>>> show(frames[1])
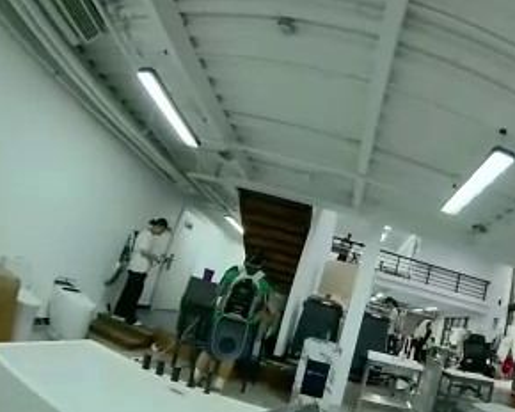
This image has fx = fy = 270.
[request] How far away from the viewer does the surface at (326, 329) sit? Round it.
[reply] About 3.4 metres.
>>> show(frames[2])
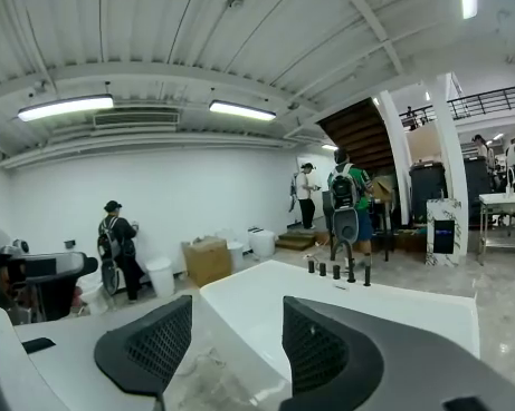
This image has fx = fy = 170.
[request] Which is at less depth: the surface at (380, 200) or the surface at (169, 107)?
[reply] The surface at (169, 107).
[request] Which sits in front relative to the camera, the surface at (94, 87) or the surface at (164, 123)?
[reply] The surface at (94, 87).
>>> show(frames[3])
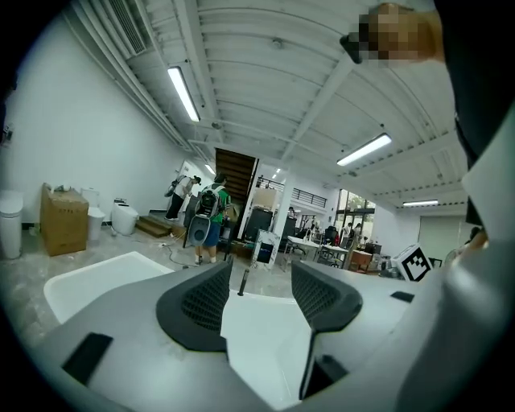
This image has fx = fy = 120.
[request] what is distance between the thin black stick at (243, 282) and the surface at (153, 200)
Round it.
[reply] About 3.9 metres.
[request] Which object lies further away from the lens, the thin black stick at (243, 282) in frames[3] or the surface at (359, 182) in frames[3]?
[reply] The surface at (359, 182) in frames[3].
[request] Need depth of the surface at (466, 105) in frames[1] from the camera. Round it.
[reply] About 1.6 metres.
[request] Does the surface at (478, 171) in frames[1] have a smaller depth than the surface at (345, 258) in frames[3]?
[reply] Yep.
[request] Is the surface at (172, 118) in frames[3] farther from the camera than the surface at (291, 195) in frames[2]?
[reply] Nope.
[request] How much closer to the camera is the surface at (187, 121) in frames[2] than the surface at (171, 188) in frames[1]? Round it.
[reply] 2.6 metres.
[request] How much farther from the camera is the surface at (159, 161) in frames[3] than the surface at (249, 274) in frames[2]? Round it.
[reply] 1.5 metres.
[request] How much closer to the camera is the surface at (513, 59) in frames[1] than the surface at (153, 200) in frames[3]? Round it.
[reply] 1.9 metres.
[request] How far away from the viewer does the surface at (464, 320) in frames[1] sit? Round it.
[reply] About 3.7 metres.
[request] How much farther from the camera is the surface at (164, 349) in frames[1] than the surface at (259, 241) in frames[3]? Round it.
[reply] 1.2 metres.
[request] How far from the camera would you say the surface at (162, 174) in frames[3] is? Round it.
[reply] About 3.1 metres.
